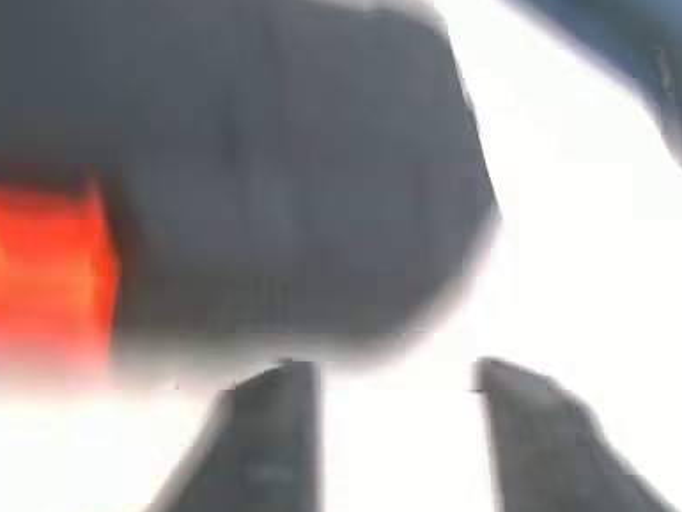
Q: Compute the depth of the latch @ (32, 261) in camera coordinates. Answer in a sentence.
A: In camera coordinates, the latch @ (32, 261) has a depth of 152 mm.
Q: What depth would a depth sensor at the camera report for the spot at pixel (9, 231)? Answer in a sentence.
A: In this image, the depth of the spot at pixel (9, 231) is roughly 152 mm.
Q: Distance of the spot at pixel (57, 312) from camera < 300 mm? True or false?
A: true
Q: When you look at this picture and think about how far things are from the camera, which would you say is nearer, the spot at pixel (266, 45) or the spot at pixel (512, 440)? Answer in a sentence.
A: Between the spot at pixel (266, 45) and the spot at pixel (512, 440), the one that comes first in depth is the spot at pixel (512, 440).
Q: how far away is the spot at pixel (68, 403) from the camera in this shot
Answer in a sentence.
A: From the lens, the spot at pixel (68, 403) is about 173 mm away.
